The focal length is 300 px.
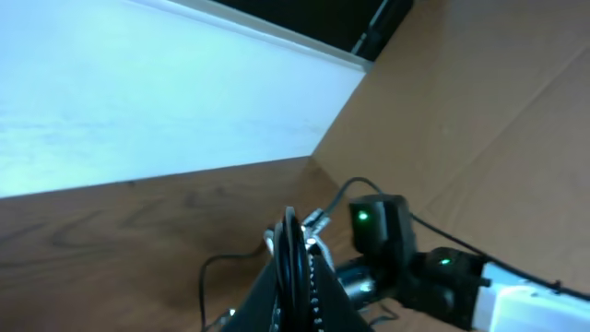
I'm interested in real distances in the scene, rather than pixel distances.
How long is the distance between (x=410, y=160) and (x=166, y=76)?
702 mm

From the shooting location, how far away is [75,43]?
39.2cm

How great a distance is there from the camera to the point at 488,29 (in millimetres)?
753

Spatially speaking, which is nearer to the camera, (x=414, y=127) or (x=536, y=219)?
(x=536, y=219)

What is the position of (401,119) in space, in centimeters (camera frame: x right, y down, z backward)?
(31.7, -14.3, -91.1)

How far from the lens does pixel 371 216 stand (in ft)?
1.129

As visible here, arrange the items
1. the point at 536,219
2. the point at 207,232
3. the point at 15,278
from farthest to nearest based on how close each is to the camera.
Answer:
the point at 536,219 > the point at 207,232 > the point at 15,278

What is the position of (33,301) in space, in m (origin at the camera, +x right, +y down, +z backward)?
(-0.347, 0.178, -0.391)

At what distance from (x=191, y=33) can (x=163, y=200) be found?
336 mm

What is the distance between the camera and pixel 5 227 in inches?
17.30

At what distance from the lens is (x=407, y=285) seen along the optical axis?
32.4 centimetres

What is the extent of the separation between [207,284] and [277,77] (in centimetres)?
46.8

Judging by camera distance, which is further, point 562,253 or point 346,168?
point 346,168

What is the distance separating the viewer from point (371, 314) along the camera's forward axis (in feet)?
2.215

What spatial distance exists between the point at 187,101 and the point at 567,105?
2.739 ft

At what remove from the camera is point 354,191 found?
1028 mm

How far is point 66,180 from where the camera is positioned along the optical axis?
1.718 ft
